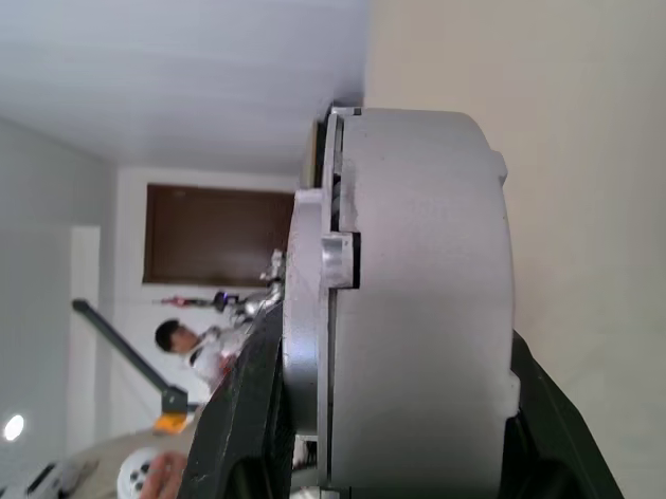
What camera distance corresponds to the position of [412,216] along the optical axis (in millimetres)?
64

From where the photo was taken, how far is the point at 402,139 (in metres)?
0.073

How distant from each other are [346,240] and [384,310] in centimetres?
1.2

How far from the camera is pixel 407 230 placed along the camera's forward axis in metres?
0.063

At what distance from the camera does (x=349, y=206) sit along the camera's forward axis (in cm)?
6.6

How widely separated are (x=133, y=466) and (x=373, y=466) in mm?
539

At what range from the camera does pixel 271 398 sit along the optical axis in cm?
6.6

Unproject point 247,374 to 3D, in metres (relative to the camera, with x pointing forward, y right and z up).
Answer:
(0.071, -0.015, -0.021)

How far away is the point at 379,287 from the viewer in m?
0.061

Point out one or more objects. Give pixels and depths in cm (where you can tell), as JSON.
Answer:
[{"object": "person", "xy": [180, 337]}, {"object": "lid", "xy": [306, 260], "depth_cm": 7.2}, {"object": "housing", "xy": [425, 301], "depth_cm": 6.0}]

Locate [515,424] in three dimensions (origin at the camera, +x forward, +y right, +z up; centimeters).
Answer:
(6.3, 2.8, -2.7)

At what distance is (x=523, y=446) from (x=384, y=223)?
1.51 inches

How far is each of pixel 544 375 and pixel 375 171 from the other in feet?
0.157

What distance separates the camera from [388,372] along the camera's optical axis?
5.9 centimetres

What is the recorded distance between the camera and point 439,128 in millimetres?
75
